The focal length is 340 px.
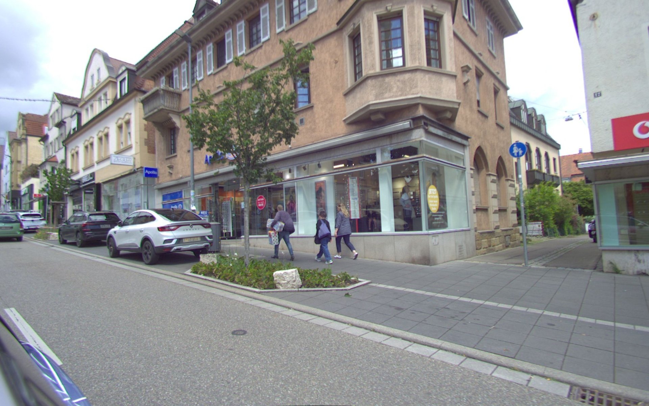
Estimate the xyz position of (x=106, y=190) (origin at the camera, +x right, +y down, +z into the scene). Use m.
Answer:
(-16.33, -0.83, 25.93)

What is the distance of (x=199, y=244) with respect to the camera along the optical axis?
980cm

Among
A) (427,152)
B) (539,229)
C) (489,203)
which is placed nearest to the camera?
(427,152)

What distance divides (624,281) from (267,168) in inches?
304

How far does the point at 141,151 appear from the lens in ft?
70.1

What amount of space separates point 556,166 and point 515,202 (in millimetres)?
25088

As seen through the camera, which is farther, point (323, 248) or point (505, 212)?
point (505, 212)

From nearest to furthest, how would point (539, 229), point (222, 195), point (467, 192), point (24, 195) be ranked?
1. point (467, 192)
2. point (222, 195)
3. point (539, 229)
4. point (24, 195)

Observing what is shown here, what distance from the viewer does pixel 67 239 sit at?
15.5 meters

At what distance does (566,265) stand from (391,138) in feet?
18.1

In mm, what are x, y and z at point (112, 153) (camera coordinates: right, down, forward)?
(-15046, -3401, 24458)

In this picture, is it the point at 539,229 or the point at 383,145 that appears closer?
the point at 383,145

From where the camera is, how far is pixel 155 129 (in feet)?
72.8

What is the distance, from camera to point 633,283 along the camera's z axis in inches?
258

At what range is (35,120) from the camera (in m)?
50.4

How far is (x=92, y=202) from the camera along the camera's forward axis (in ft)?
95.7

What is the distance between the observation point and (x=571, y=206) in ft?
89.5

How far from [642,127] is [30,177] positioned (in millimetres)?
56628

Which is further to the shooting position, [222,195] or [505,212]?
[222,195]

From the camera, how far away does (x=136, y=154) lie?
21.6 metres

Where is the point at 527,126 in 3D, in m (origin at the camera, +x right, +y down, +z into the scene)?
(17.24, -6.06, 27.95)

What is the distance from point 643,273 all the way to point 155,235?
1165 cm

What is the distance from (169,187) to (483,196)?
1535 centimetres
